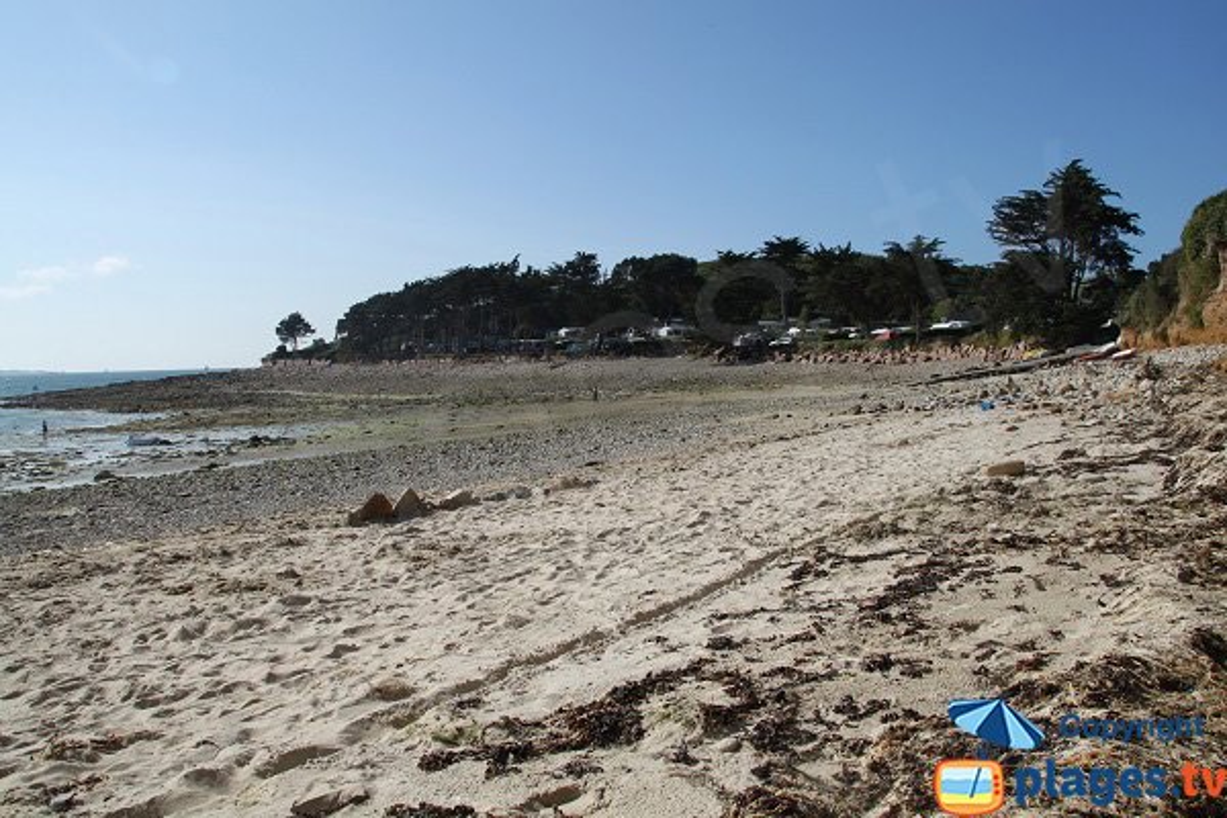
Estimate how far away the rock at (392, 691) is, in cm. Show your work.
Opposite edges: (370, 697), (411, 685)
Physical size ≈ 25.4 cm
Size in the image = √((411 − 370)² + (697 − 685)²) = 43 px
Focal length ≈ 800 px
Distance from the camera = focal length × physical size ÷ size in the image = 800 × 25.4 ÷ 43 = 472.6 cm
